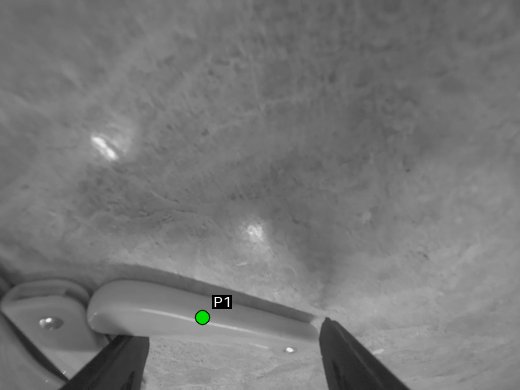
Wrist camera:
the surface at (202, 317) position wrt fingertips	Left by 1.2 cm, up by 2.0 cm and back by 1.1 cm.
